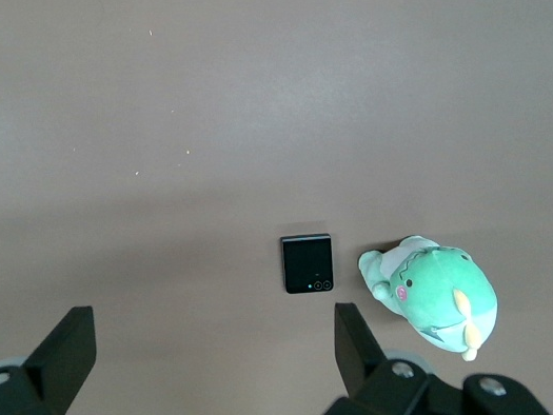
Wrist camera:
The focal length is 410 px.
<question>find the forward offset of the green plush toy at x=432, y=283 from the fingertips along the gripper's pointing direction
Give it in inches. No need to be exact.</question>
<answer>Something like 10 in.</answer>
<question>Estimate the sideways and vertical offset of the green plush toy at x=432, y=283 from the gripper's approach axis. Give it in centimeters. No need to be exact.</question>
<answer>Move the gripper 21 cm right and 10 cm down.</answer>
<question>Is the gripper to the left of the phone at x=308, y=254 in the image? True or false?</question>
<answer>True.</answer>
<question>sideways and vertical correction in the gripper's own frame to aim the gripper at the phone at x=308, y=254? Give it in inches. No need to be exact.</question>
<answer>The alignment correction needed for the phone at x=308, y=254 in the gripper's frame is 4 in right and 5 in down.</answer>
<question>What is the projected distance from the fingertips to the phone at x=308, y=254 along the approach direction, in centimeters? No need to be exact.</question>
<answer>42 cm along the approach axis.</answer>
